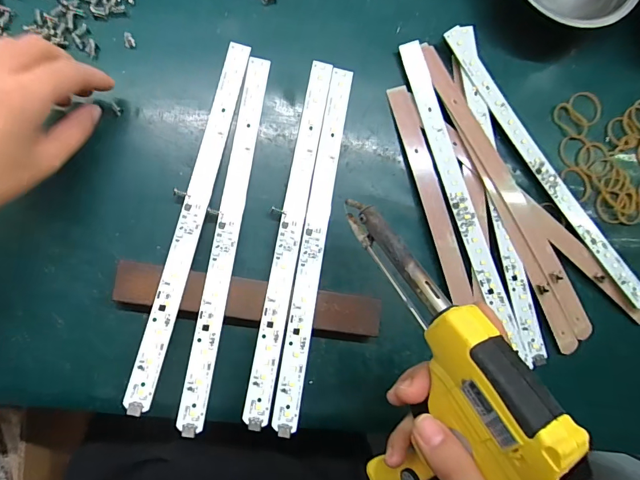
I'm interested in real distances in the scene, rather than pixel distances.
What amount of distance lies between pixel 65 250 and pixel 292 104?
0.209m

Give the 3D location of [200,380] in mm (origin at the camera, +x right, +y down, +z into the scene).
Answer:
(-82, 96, 267)

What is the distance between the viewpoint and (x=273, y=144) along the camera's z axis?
32.1cm

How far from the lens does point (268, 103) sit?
32.3 cm

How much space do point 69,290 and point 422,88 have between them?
12.75 inches

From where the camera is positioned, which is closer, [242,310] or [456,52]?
[242,310]

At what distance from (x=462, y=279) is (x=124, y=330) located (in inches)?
10.53

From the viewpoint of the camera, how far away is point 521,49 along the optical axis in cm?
38.4

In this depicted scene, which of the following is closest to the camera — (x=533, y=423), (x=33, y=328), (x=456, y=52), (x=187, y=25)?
(x=533, y=423)

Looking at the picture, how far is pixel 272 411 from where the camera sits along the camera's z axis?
0.890 feet

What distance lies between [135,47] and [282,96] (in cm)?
12.3

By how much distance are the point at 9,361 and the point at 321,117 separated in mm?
296

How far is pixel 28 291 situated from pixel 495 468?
31.4cm

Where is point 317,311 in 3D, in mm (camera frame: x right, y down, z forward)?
(-2, 54, 299)

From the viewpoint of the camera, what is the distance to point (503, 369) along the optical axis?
7.71 inches

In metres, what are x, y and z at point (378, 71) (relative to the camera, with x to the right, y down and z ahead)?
(0.049, -0.144, 0.342)

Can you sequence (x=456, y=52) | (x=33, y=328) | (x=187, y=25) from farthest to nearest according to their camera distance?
1. (x=456, y=52)
2. (x=187, y=25)
3. (x=33, y=328)

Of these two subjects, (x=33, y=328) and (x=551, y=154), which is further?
(x=551, y=154)

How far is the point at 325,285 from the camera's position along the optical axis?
32.6cm

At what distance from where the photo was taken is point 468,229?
0.340m

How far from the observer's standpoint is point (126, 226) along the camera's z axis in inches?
11.50

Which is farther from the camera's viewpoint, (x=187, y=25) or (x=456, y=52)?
(x=456, y=52)

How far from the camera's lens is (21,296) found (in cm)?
27.2
